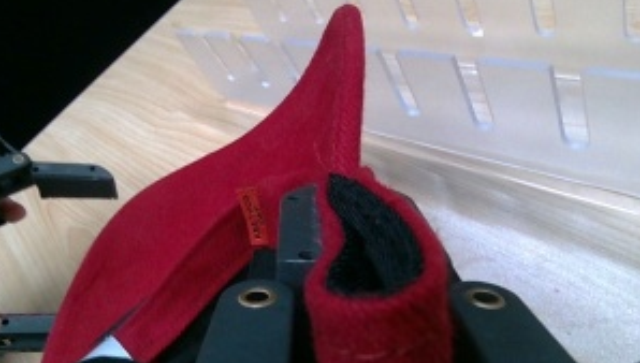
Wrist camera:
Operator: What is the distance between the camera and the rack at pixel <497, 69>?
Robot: 0.181 meters
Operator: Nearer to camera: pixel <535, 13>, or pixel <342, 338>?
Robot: Pixel <342, 338>
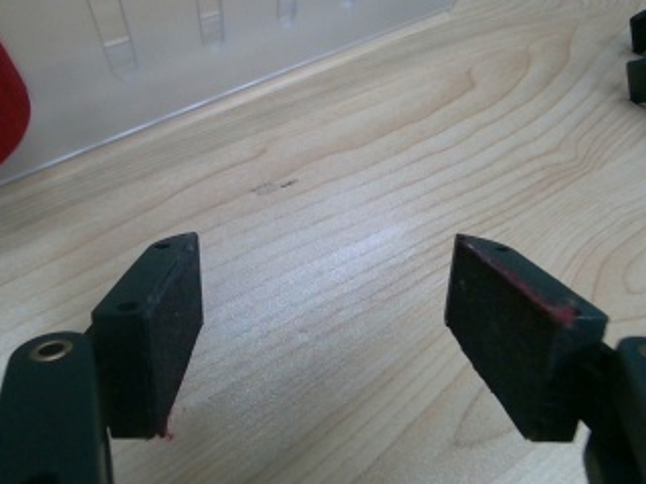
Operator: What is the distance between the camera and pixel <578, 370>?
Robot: 0.077 meters
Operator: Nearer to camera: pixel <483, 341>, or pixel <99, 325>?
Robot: Pixel <99, 325>
